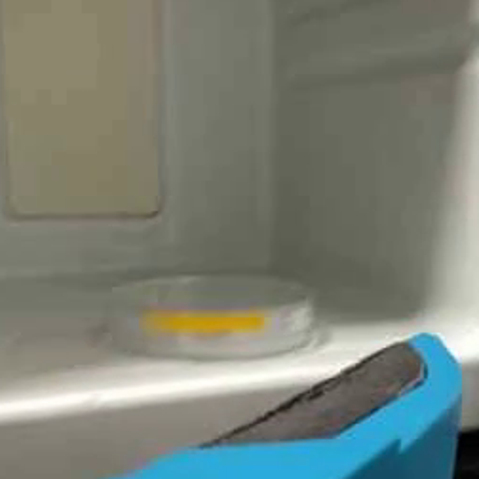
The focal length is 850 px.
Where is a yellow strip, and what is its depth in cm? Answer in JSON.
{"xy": [160, 322], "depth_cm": 34.4}
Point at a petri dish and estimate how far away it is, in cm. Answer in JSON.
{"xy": [261, 324], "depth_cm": 34.3}
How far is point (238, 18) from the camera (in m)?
0.553
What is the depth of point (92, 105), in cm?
53.1
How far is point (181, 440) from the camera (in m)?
0.303
